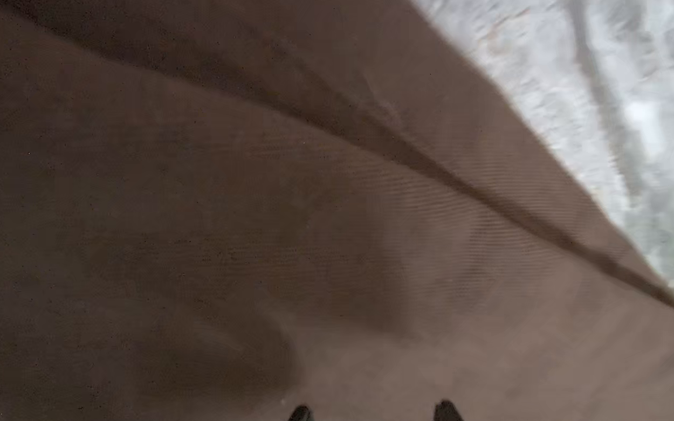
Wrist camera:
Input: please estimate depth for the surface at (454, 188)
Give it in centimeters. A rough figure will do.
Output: I'd estimate 12 centimeters.
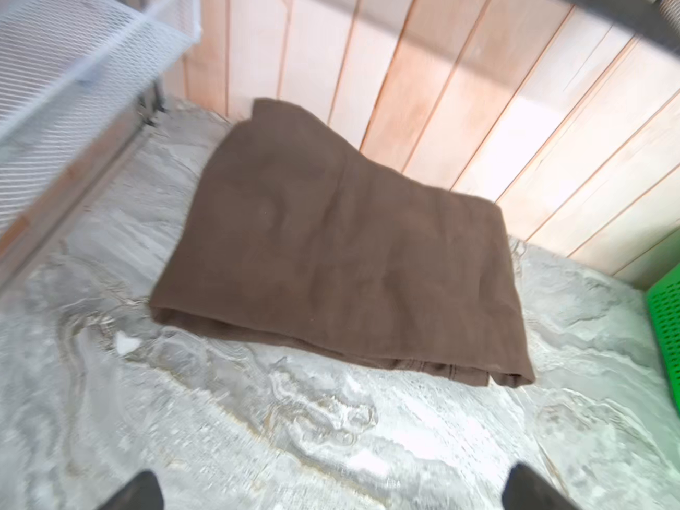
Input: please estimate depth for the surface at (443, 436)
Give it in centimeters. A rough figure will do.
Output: I'd estimate 32 centimeters.
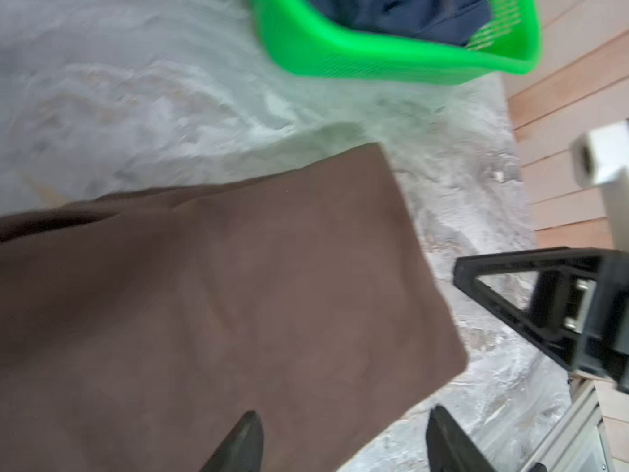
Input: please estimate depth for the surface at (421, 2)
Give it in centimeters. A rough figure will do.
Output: I'd estimate 33 centimeters.
